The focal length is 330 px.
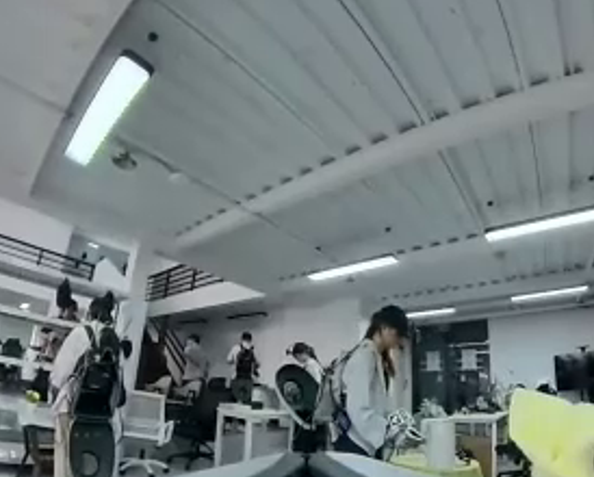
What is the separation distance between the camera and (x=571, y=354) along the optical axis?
12.532 ft

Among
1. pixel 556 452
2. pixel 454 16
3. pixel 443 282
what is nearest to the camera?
pixel 556 452

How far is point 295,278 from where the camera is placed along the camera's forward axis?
15.786 ft

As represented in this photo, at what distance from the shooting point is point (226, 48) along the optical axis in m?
1.912

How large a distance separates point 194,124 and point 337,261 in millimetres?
2766

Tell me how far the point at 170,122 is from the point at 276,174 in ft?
3.386

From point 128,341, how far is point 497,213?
4.047m

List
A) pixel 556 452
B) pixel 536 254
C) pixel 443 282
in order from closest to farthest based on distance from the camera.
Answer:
pixel 556 452
pixel 536 254
pixel 443 282

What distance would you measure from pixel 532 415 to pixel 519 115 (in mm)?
2334

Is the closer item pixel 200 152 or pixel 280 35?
pixel 280 35

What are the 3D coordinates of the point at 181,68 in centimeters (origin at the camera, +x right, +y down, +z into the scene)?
(-75.4, -113.6, 203.1)

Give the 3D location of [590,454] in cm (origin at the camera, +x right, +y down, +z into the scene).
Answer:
(18.8, 12.9, 13.5)

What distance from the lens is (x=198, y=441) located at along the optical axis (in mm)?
3505

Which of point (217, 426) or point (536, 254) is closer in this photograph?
point (217, 426)

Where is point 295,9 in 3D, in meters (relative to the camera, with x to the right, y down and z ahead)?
(-0.011, -1.279, 1.681)

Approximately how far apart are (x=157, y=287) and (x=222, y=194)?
10.081ft

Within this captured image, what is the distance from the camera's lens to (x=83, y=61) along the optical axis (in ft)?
5.762

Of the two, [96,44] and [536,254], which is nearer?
[96,44]

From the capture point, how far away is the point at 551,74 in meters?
1.754

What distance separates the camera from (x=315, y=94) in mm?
2218

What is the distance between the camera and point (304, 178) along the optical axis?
295.3 cm

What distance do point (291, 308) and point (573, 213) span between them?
12.728 feet

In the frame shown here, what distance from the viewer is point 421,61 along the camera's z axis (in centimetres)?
189.4
